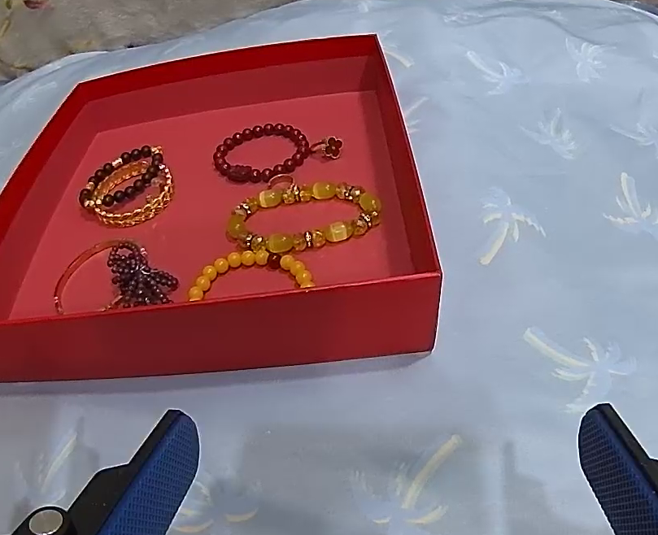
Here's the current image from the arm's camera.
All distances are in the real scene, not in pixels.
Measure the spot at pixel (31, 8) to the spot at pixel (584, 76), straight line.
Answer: They're about 0.587 m apart.
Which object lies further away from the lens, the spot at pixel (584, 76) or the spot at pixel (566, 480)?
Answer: The spot at pixel (584, 76) is the farther one.
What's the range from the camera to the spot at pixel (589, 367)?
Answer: The depth is 0.194 m.
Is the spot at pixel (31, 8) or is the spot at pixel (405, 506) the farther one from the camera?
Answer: The spot at pixel (31, 8) is further away.
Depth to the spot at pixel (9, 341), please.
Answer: I'd say 0.192 m.
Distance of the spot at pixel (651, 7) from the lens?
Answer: Estimated at 0.422 m.
